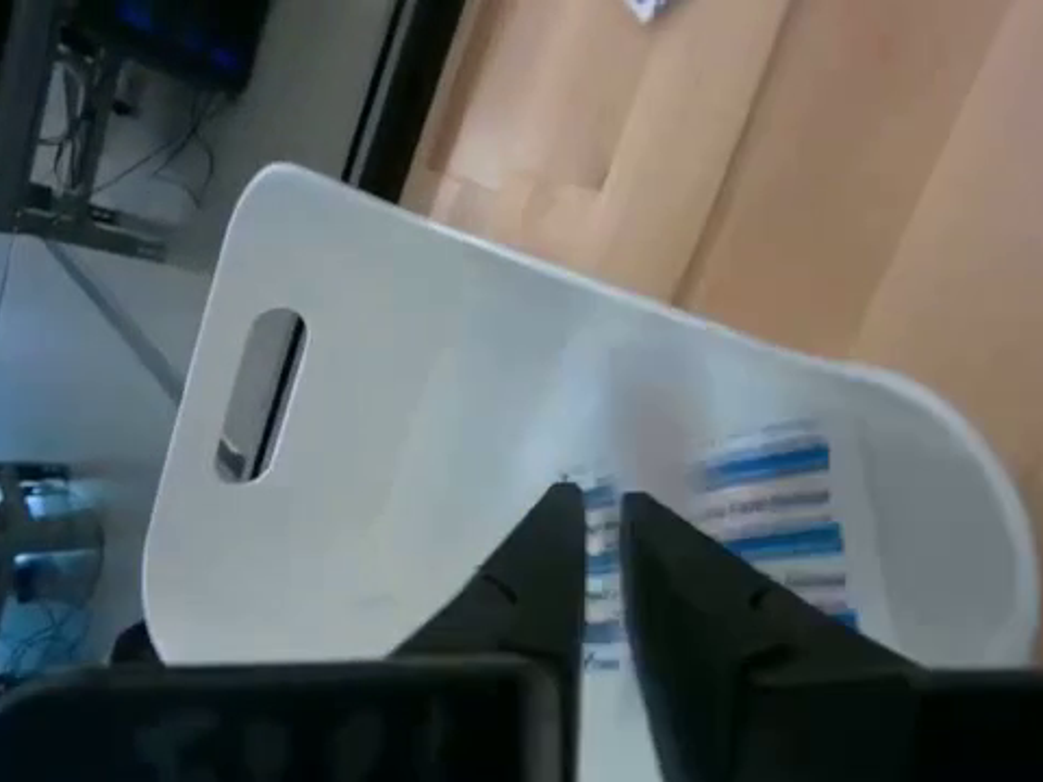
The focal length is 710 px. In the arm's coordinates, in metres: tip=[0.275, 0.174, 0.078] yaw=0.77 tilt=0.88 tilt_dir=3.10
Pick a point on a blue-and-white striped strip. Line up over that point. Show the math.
Blue-and-white striped strip: pixel (774, 505)
Where the gripper would land: (779, 536)
Offset right in the image ≈ -0.002 m
Offset up in the image ≈ 0.007 m
Image right, in the arm's axes = (cos(yaw), sin(yaw)) = (cos(0.77), sin(0.77)) = (0.718, 0.696)
Image up, in the arm's axes = (-sin(yaw), cos(yaw)) = (-0.696, 0.718)
Move = offset right × image right + offset up × image up = -0.002 × (0.718, 0.696) + 0.007 × (-0.696, 0.718) = (-0.006, 0.004) m
New position = tip + move = (0.275, 0.174) + (-0.006, 0.004) = (0.269, 0.178) m
Length of the move = √((-0.006)² + 0.004²) = 0.007 m
Lined up before the move (within 0.02 m)? 0.007 < 0.02, so yes
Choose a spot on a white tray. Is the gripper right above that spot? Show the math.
White tray: pixel (381, 372)
Where the gripper would land: (779, 536)
Offset right in the image ≈ -0.115 m
Offset up in the image ≈ 0.054 m
Image right, in the arm's axes = (cos(yaw), sin(yaw)) = (cos(0.77), sin(0.77)) = (0.718, 0.696)
Image up, in the arm's axes = (-sin(yaw), cos(yaw)) = (-0.696, 0.718)
Move = offset right × image right + offset up × image up = -0.115 × (0.718, 0.696) + 0.054 × (-0.696, 0.718) = (-0.120, -0.041) m
New position = tip + move = (0.275, 0.174) + (-0.120, -0.041) = (0.155, 0.133) m
Length of the move = √((-0.120)² + (-0.041)²) = 0.127 m
Lined up (within 0.02 m)? 0.127 ≥ 0.02, so no
